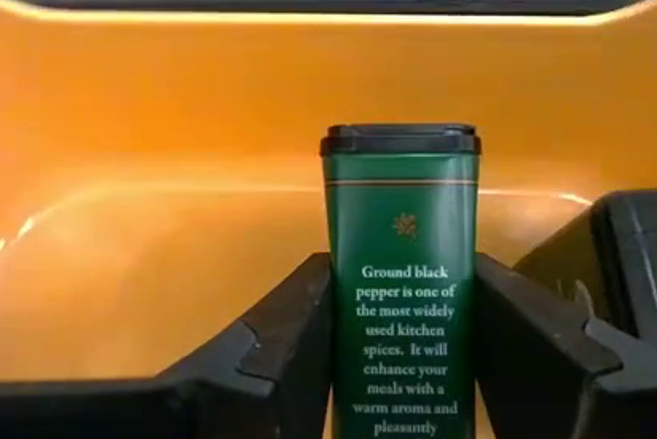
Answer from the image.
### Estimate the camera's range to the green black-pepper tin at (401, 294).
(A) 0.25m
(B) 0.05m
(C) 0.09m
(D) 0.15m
C

